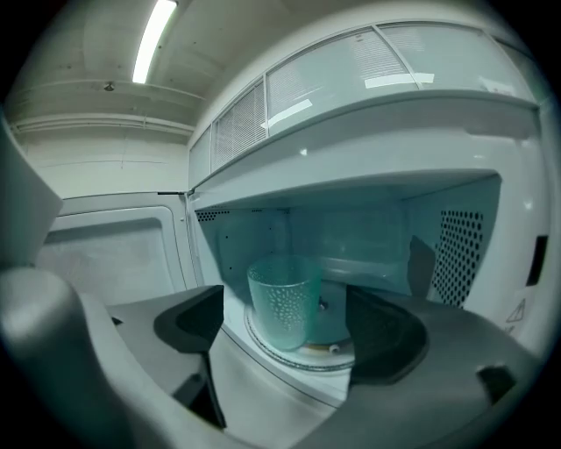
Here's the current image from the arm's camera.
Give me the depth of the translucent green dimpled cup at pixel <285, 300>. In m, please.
0.10m

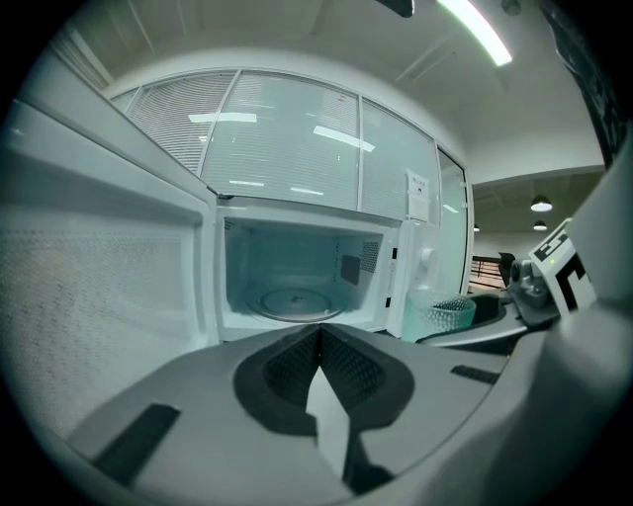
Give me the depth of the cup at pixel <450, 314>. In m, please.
0.09m

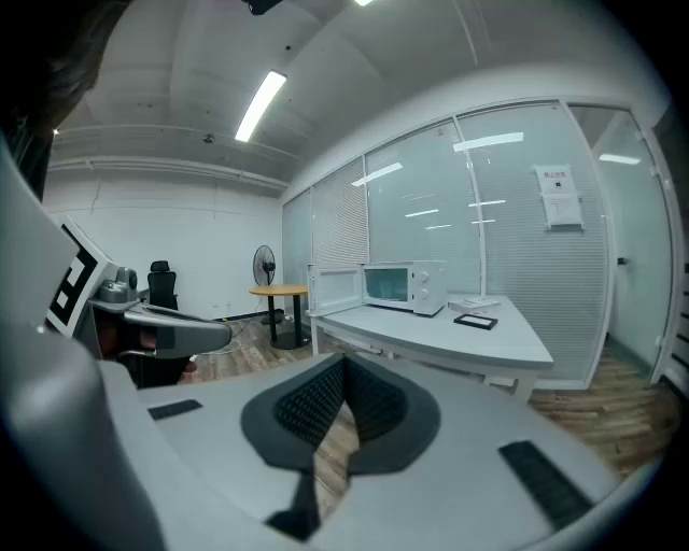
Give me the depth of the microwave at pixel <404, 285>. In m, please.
0.80m

